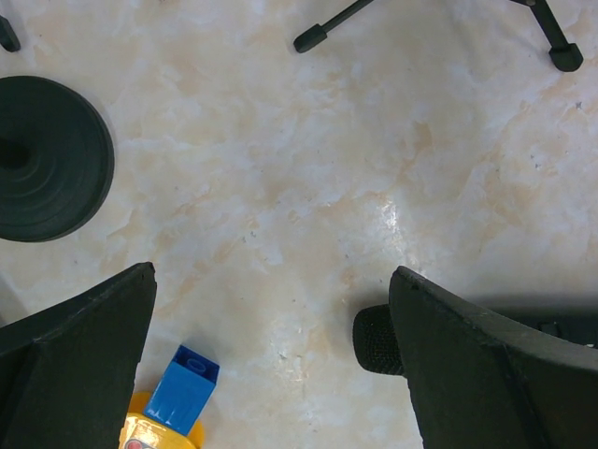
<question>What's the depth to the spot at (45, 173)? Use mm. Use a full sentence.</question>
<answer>The depth at the spot at (45, 173) is 244 millimeters.</answer>
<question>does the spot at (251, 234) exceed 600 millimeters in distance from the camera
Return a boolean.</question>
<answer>False</answer>
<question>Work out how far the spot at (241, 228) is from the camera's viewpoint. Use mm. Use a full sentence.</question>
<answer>From the lens, the spot at (241, 228) is about 278 millimeters away.</answer>
